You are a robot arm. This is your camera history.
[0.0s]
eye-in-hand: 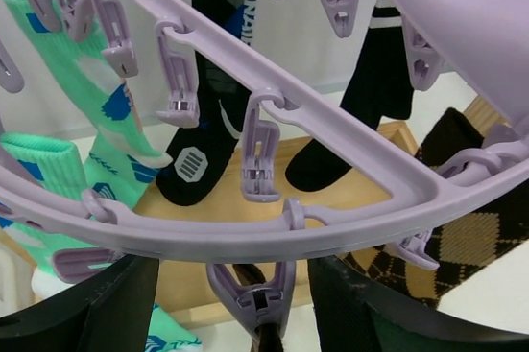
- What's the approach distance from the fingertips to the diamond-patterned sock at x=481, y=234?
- 3.6cm.
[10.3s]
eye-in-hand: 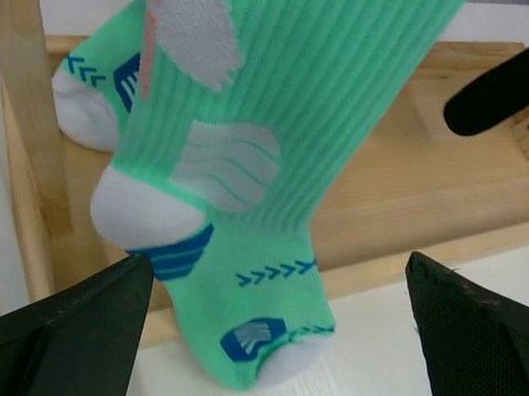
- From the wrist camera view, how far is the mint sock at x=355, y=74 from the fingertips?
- 6.7cm.
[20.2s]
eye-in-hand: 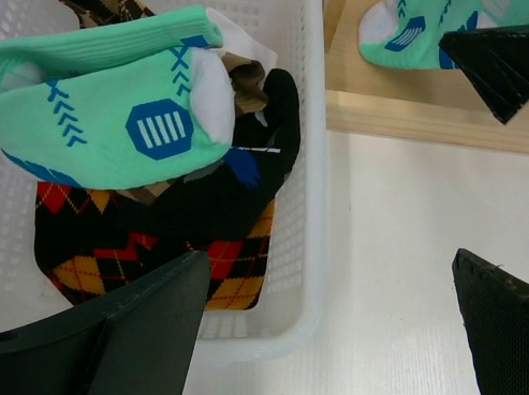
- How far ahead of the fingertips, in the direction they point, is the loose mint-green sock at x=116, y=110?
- 15.9cm.
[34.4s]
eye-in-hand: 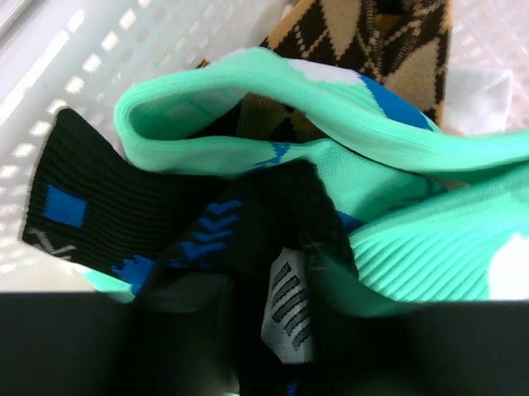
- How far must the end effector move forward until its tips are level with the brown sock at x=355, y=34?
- 8.2cm.
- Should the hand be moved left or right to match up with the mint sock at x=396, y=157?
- Right.
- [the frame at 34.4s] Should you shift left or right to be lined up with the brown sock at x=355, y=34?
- Right.
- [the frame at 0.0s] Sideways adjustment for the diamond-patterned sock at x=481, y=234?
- Right by 13.5cm.
